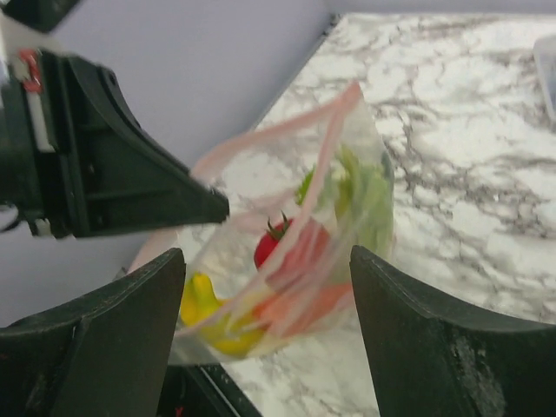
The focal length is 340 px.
### L/R offset to the tomato near 301,262 from the tips? (in cm)
right 1.7 centimetres

### depth from camera for the tomato near 301,262
(in cm)
16.8 centimetres

